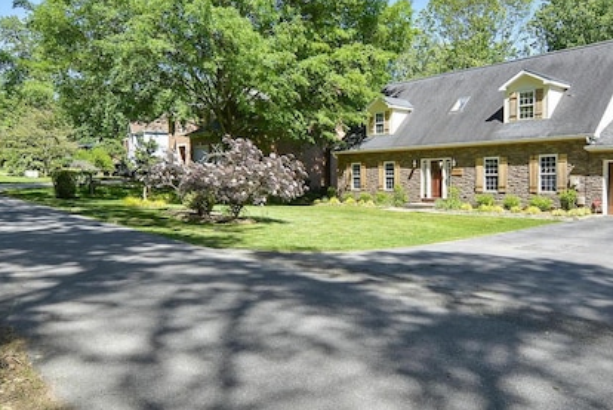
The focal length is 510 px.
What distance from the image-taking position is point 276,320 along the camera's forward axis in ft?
18.2

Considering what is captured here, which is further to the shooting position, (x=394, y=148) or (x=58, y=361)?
(x=394, y=148)

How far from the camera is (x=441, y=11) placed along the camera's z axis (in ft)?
138

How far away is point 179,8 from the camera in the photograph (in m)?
19.8

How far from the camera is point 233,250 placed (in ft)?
34.4

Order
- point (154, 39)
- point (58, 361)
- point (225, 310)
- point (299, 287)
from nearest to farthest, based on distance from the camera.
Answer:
point (58, 361) → point (225, 310) → point (299, 287) → point (154, 39)

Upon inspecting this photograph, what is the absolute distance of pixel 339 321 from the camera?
5.53m

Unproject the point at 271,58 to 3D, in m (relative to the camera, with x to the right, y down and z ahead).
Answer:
(-1.30, -5.72, 20.03)

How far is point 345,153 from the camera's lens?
94.4ft

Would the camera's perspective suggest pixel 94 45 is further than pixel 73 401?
Yes

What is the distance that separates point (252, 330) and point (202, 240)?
22.8ft

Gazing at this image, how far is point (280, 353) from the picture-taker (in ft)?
15.1

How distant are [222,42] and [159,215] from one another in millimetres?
7792

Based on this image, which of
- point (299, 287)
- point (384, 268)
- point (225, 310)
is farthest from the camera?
point (384, 268)

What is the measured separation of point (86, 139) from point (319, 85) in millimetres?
26968

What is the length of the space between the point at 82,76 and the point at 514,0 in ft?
109

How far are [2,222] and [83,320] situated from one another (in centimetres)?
955

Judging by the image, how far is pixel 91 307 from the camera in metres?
6.01

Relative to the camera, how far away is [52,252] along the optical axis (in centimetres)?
948

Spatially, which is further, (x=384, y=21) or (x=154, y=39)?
(x=384, y=21)

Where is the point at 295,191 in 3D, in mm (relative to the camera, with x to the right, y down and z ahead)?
(-281, -385, 14829)

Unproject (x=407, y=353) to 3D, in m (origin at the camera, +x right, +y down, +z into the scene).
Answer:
(0.94, 1.37, 4.60)

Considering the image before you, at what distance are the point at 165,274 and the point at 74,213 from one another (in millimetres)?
10278
